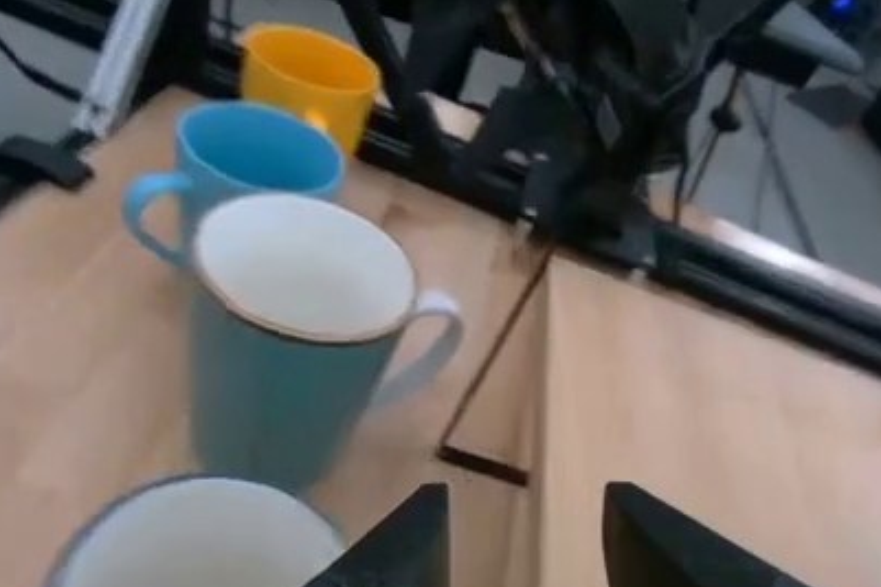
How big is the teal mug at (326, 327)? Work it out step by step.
Physical size ≈ 12.5 cm
Endpoints: (326, 203), (326, 469)
Apparent size = 469 - 203 = 266 px
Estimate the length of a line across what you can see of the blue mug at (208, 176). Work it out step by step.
Physical size ≈ 11.7 cm
Endpoints: (124, 214), (315, 130)
Apparent size = √((315 - 124)² + (214 - 130)²) = 209 px
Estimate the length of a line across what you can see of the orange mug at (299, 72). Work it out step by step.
Physical size ≈ 8.9 cm
Endpoints: (243, 41), (367, 111)
Apparent size = √((367 - 243)² + (111 - 41)²) = 142 px
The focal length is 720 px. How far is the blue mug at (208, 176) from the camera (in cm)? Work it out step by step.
Distance = focal length · physical size / apparent size = 720 · 11.7 / 209 = 40.3 cm
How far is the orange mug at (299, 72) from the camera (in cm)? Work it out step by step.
Distance = focal length · physical size / apparent size = 720 · 8.9 / 142 = 45.1 cm
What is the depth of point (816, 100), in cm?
462.3
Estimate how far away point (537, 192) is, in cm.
60.2
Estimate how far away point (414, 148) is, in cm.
58.3
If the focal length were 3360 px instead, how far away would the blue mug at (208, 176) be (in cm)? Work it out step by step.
Distance = focal length · physical size / apparent size = 3360 · 11.7 / 209 = 188.1 cm
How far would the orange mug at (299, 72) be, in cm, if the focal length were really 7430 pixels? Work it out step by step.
Distance = focal length · physical size / apparent size = 7430 · 8.9 / 142 = 465.7 cm
